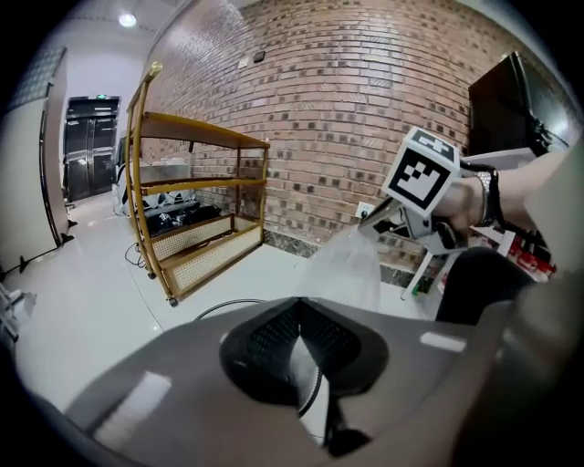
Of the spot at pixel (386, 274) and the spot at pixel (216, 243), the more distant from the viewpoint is the spot at pixel (386, 274).
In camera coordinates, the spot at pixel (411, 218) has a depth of 5.5 in.
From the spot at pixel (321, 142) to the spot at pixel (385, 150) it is 13.2 in.
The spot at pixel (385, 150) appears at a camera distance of 22.1 in.
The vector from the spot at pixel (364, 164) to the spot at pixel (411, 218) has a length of 24.5 in.
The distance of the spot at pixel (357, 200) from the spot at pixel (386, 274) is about 19.0 in.
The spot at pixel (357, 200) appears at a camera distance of 27.4 in.
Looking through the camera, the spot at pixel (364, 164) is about 24.6 in away.
